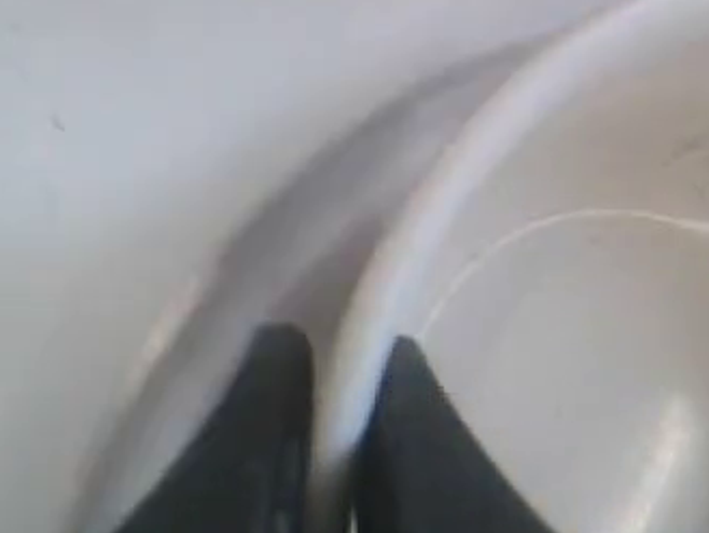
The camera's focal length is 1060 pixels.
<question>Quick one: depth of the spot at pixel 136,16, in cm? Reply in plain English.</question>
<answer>From the lens, the spot at pixel 136,16 is about 21.6 cm away.</answer>
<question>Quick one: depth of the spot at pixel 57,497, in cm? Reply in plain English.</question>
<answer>From the lens, the spot at pixel 57,497 is about 20.7 cm away.</answer>
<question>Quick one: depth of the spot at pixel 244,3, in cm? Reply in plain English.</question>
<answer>From the lens, the spot at pixel 244,3 is about 22.0 cm away.</answer>
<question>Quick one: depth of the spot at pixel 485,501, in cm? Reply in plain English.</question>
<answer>From the lens, the spot at pixel 485,501 is about 8.6 cm away.</answer>
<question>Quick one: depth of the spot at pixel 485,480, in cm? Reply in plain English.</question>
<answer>From the lens, the spot at pixel 485,480 is about 9.0 cm away.</answer>
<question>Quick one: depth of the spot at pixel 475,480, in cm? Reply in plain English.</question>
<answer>From the lens, the spot at pixel 475,480 is about 8.9 cm away.</answer>
